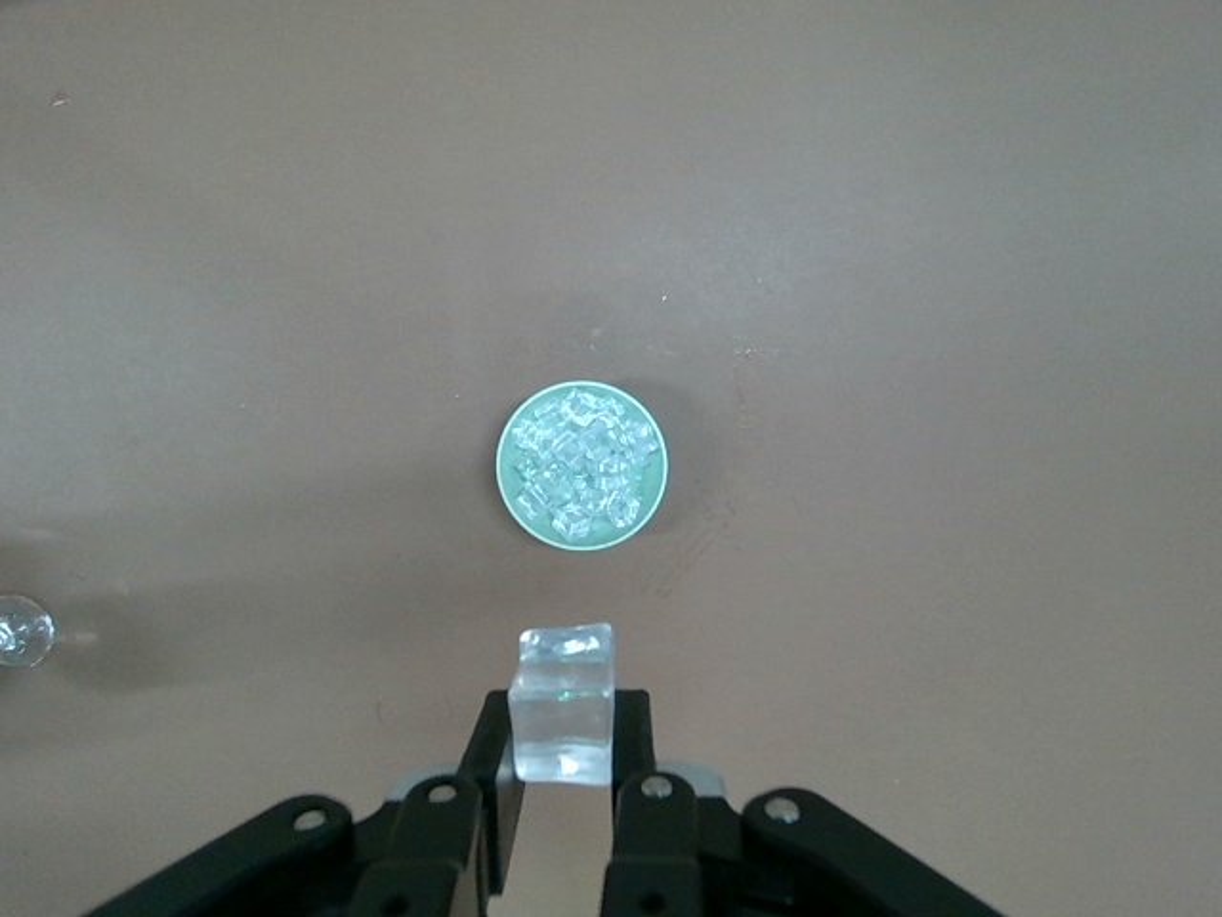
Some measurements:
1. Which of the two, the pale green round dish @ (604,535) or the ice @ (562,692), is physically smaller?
ice
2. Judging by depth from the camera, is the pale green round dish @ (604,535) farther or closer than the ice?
farther
